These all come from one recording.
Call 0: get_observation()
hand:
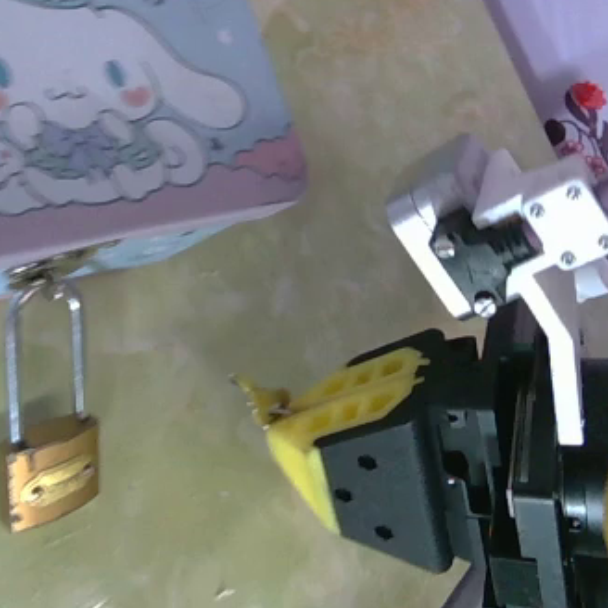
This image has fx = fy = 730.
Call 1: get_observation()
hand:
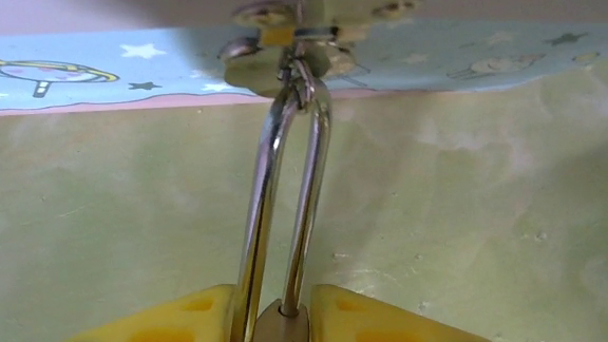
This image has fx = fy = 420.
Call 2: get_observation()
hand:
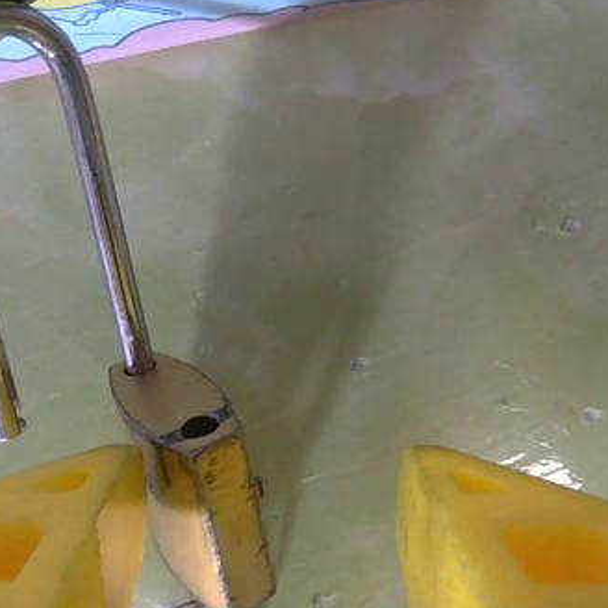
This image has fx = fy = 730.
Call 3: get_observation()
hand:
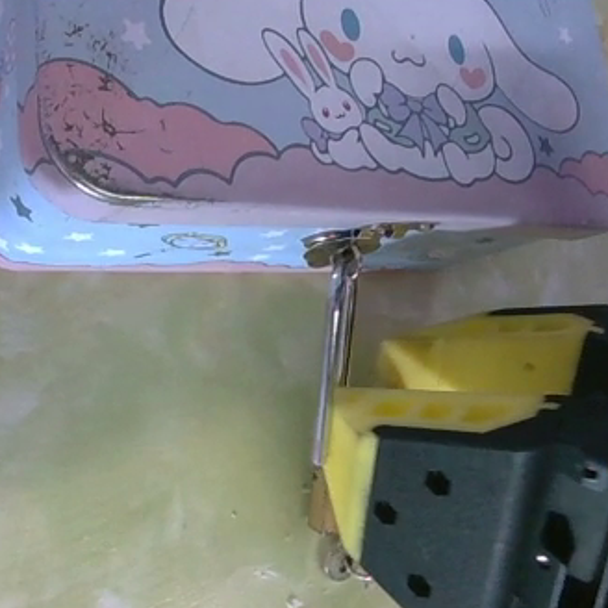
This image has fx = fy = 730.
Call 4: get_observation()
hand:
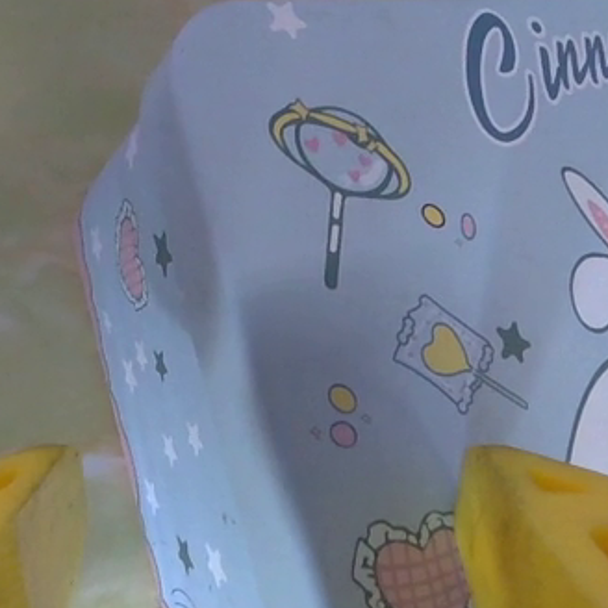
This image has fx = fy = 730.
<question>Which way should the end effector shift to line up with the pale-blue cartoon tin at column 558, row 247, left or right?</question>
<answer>Right</answer>
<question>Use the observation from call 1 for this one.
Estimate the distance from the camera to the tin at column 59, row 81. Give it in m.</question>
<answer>0.075m</answer>
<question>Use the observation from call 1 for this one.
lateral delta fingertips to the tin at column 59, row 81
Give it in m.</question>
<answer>0.040m left</answer>
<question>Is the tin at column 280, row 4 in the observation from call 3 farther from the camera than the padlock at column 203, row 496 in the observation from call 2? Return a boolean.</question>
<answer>True</answer>
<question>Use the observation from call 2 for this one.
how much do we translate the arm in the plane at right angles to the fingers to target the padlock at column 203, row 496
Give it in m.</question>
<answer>0.008m left and 0.001m down</answer>
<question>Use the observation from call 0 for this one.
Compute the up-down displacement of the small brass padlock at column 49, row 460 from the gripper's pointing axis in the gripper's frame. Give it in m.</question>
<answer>0.092m down</answer>
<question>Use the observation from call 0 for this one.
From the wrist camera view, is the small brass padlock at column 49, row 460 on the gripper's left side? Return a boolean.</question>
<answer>True</answer>
